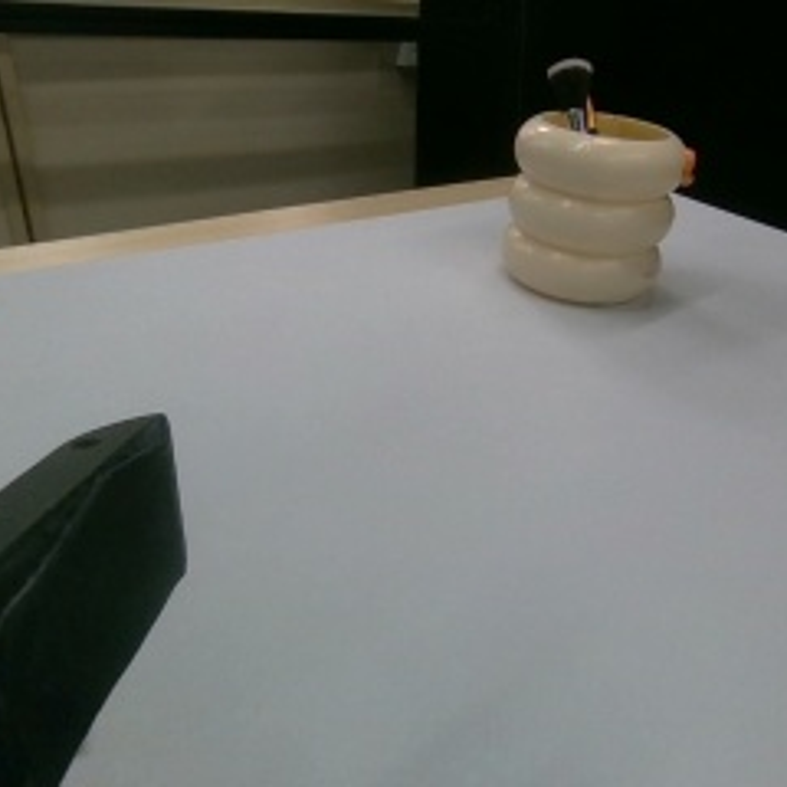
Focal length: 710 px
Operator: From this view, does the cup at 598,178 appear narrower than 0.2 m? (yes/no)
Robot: Yes
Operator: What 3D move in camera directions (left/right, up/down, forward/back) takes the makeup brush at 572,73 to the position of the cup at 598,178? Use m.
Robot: 0.007 m right, 0.078 m down and 0.043 m back
